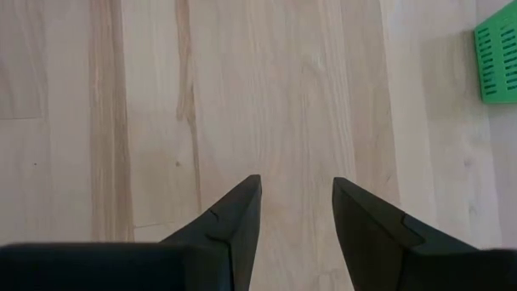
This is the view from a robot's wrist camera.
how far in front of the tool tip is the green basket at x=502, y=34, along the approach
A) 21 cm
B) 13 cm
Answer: A
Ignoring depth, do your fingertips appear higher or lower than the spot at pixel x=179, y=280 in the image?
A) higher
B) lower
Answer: A
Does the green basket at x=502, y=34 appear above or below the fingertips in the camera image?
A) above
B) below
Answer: A
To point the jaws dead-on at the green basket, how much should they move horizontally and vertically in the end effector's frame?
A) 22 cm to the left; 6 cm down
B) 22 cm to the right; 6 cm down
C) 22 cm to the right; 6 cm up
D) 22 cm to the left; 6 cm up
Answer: C
